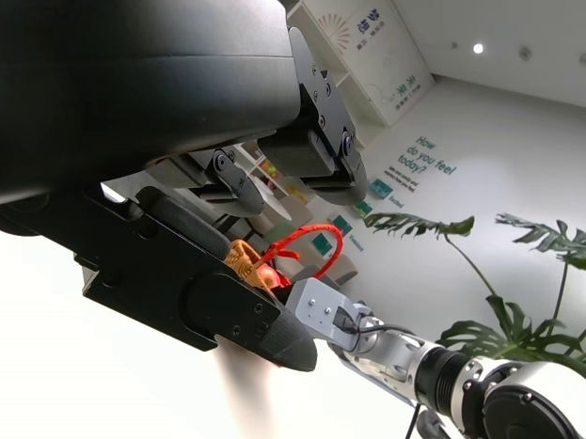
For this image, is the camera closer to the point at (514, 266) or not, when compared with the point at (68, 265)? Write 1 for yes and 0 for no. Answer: 0
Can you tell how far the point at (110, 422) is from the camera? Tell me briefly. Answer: About 1.0 feet from the camera.
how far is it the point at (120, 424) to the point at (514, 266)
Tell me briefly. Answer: Best guess: 9.2 feet.
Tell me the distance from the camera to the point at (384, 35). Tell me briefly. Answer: 12.1 feet or so.
